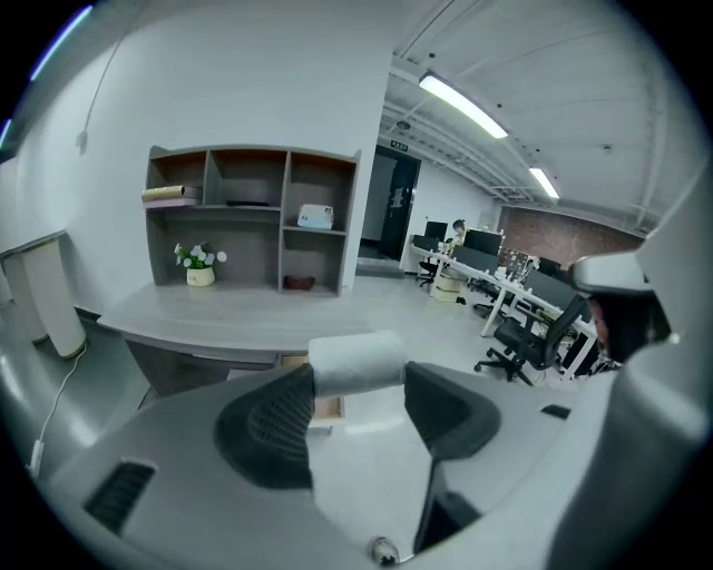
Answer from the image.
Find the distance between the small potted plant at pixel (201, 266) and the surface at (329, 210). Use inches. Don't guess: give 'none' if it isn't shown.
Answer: 23.1 inches
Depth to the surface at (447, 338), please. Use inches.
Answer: 68.6 inches
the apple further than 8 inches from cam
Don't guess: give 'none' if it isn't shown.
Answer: none
